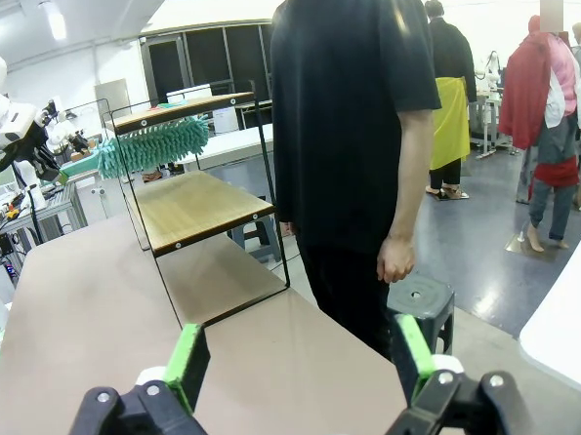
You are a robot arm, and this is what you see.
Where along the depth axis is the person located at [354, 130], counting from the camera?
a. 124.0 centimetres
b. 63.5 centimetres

b

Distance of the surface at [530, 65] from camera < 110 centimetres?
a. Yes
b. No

b

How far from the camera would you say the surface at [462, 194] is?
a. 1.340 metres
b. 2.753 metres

b

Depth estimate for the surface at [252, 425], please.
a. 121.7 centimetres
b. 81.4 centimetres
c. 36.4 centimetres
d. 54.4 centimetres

c

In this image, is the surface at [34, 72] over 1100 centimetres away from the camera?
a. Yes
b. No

b

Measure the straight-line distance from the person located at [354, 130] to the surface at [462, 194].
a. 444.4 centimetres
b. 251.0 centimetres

b

